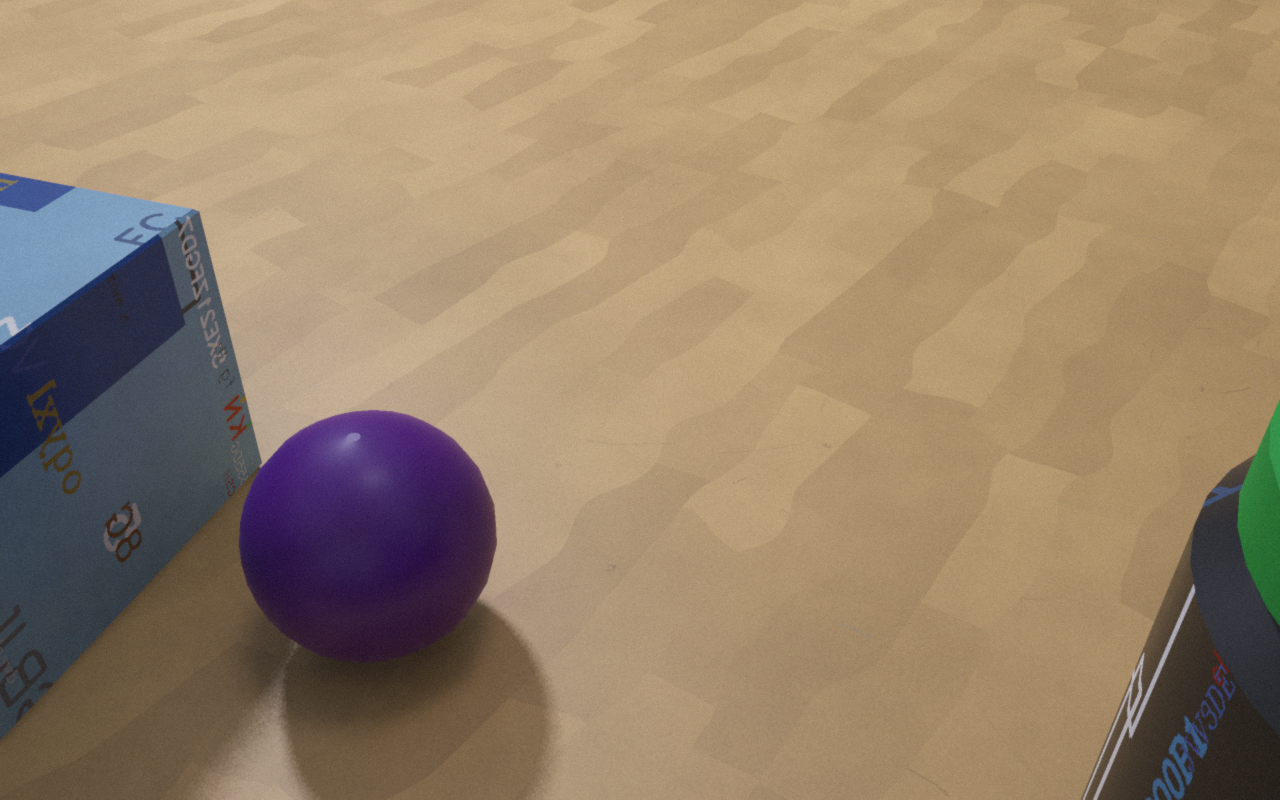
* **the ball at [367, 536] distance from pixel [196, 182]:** 247 millimetres
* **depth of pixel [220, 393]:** 254 millimetres
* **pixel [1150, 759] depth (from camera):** 144 millimetres
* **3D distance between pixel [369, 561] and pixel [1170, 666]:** 127 millimetres
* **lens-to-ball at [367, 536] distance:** 198 millimetres
